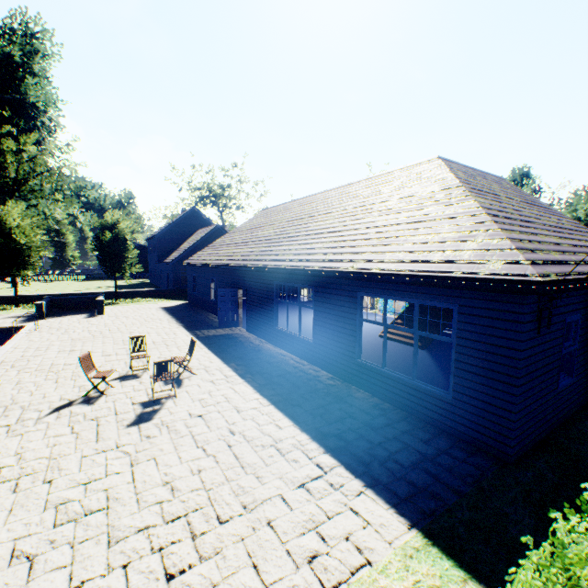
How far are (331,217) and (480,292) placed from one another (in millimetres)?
8277

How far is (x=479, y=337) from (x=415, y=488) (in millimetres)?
3015

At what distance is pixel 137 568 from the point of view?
3598mm

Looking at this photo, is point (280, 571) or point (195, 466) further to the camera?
point (195, 466)

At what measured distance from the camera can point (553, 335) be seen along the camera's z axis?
600 cm

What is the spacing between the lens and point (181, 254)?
1256 inches

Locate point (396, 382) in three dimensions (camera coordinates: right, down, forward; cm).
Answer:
(263, 227, 754)

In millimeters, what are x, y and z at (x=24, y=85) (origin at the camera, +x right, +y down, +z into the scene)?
(-33563, -25902, 36594)

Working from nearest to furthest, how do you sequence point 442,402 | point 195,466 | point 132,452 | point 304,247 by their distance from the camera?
1. point 195,466
2. point 132,452
3. point 442,402
4. point 304,247

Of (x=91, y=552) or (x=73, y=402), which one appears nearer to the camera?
(x=91, y=552)

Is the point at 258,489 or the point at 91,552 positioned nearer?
the point at 91,552

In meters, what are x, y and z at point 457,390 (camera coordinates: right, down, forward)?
(3.45, 2.03, 6.22)

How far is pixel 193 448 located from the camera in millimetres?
5879

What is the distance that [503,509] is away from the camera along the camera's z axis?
4.49 metres

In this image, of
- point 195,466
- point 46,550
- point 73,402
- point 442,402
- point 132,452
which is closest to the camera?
point 46,550

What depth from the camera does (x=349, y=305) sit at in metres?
8.84

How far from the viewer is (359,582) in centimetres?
346

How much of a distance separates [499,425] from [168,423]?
6.92 metres

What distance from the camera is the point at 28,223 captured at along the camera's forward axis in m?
22.4

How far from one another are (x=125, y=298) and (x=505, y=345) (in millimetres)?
30144

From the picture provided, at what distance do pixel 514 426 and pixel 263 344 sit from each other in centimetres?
956

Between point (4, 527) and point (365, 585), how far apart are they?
495 cm

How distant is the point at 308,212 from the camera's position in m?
15.8
